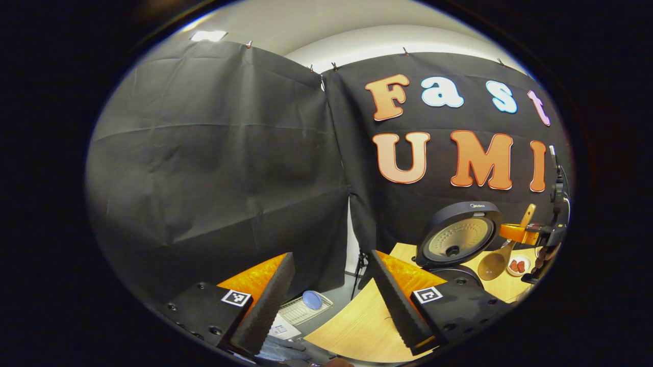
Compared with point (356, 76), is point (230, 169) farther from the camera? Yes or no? no
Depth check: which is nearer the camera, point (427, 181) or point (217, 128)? point (217, 128)
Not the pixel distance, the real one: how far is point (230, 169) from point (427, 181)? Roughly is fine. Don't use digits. ninety-one centimetres
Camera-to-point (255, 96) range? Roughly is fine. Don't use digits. fifty-four centimetres
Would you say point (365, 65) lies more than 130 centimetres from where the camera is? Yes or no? no
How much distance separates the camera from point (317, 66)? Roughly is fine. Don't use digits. one hundred five centimetres
